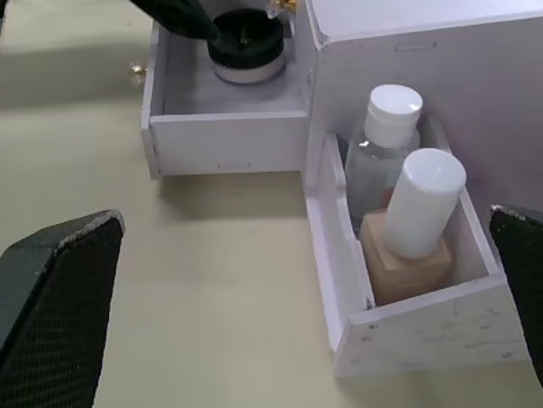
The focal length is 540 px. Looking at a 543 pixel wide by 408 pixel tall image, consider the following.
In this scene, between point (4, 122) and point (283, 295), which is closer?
point (283, 295)

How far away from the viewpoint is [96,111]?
37.6 centimetres

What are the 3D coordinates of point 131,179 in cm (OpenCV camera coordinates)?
(-8.9, -1.6, 34.3)

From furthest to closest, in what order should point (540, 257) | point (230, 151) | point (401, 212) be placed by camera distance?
point (230, 151)
point (401, 212)
point (540, 257)

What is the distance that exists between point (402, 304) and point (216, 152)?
15.0cm

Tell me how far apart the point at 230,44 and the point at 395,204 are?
0.192 metres

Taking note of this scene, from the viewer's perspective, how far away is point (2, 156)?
349mm

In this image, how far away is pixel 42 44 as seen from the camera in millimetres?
418

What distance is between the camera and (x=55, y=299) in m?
0.069

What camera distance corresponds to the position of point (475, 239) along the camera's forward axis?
241 millimetres

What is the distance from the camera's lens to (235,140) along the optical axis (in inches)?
12.36

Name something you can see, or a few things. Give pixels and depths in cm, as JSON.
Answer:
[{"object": "compact", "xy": [246, 42], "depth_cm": 36.2}, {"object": "open drawer", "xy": [224, 119], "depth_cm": 30.0}]

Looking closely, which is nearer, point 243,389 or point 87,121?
point 243,389

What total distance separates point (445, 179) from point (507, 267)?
10.4cm

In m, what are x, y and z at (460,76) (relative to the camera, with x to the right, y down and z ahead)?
(0.095, -0.064, 0.271)

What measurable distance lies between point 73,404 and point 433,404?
0.234 m

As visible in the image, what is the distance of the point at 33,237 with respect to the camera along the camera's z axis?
77 millimetres

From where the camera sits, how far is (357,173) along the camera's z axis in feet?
0.851
